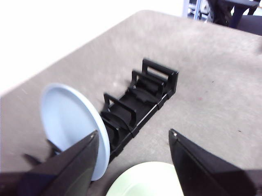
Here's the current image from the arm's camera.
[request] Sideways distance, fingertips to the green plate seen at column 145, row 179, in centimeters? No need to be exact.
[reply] It comes to 2 cm to the right.
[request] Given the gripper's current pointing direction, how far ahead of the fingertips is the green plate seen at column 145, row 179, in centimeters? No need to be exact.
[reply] Roughly 19 cm.
